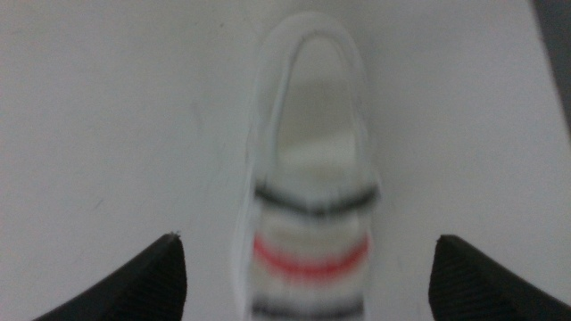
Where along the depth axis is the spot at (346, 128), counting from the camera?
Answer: 16.8cm
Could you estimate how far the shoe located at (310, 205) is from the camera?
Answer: 15.8cm
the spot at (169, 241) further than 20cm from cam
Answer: No
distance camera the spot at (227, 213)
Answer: 17.1cm
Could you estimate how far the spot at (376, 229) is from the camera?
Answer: 17.6cm
